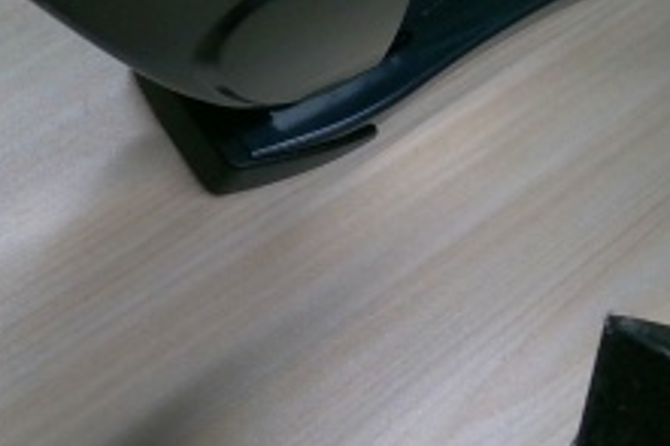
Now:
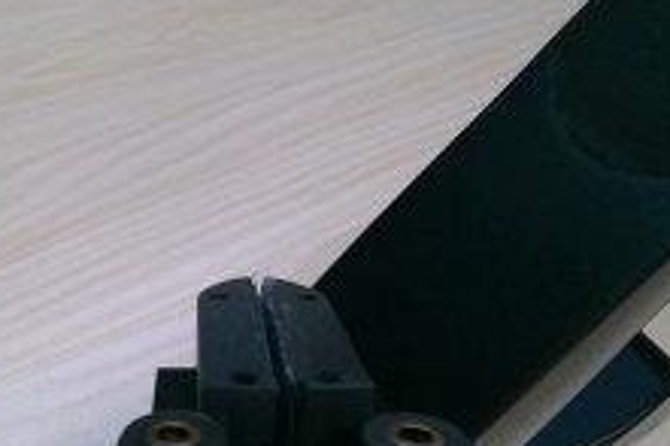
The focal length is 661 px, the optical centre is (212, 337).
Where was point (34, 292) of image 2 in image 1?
out of view
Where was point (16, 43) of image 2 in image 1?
out of view
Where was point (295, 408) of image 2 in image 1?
moved
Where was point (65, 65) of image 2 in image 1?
out of view
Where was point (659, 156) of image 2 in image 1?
out of view
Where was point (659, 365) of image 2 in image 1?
out of view
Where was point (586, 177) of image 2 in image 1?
moved
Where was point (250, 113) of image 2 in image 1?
out of view
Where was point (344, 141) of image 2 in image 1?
out of view
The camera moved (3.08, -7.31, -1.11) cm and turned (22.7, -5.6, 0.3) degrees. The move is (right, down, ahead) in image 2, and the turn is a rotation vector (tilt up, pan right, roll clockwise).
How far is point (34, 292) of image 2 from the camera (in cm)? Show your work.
Same point in image 1: out of view, so can't triangulate
Estimated depth ≈ 25.5 cm
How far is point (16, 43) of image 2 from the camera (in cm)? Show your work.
Same point in image 1: out of view, so can't triangulate
Estimated depth ≈ 34.5 cm
